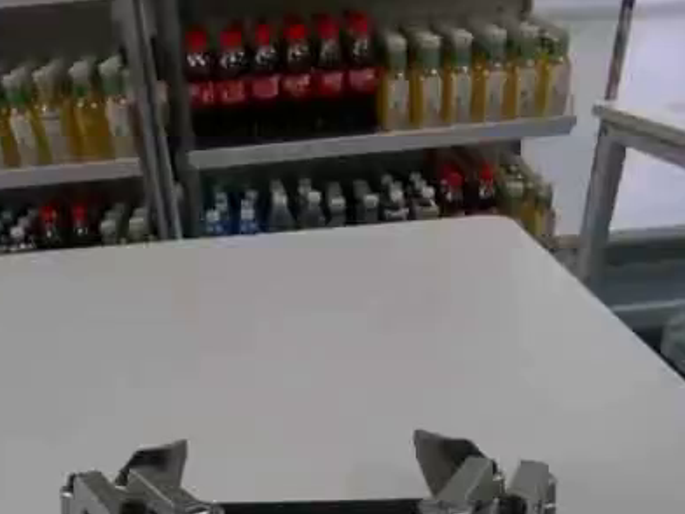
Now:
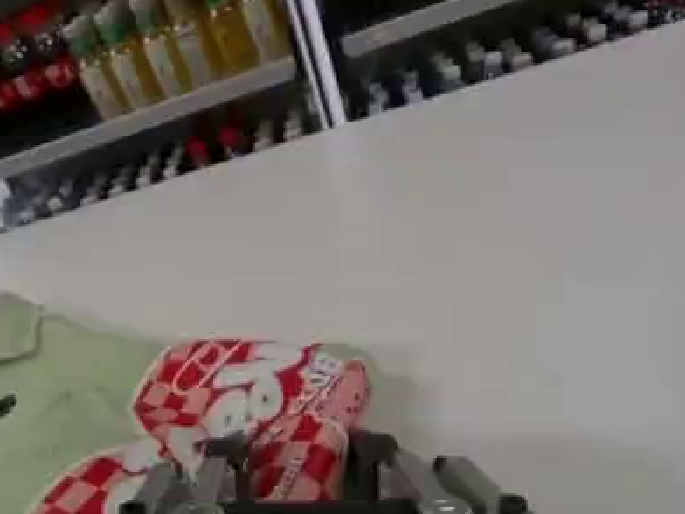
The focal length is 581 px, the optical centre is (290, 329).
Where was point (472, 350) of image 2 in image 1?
[47, 443]
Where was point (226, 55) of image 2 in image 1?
[86, 142]
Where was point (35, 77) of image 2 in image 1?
out of view
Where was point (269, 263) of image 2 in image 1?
out of view
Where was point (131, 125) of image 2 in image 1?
out of view
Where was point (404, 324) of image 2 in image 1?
[22, 417]
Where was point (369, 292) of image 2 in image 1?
[19, 390]
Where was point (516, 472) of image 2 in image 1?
out of view
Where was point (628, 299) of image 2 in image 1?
[155, 425]
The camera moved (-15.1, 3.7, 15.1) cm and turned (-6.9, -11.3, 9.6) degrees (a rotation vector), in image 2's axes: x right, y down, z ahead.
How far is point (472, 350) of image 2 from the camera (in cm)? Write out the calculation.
Same point in image 1: (47, 443)
Lens distortion: small
Corrected for the turn = (47, 443) rotated by (6.9, 11.3, -9.6) degrees = (190, 394)
Parallax in x = 190 − 472 = -282 px
Pixels from centre = 190 − 290 = -100 px
Depth = (focal length × move right − pixels from centre × move ahead) ÷ parallax = (581 × (-15.1) − (-100) × 15.1) ÷ (-282) = (-8773.1 − (-1510)) ÷ (-282) = -7263.1 ÷ (-282) = 25.8 cm
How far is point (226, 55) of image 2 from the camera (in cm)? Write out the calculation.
Same point in image 1: (86, 142)
Lens distortion: small
Corrected for the turn = (86, 142) rotated by (6.9, 11.3, -9.6) degrees = (168, 102)
Parallax in x = 168 − 226 = -58 px
Pixels from centre = 168 − 290 = -122 px
Depth = (focal length × move right − pixels from centre × move ahead) ÷ parallax = (581 × (-15.1) − (-122) × 15.1) ÷ (-58) = (-8773.1 − (-1842.2)) ÷ (-58) = -6930.9 ÷ (-58) = 119.5 cm
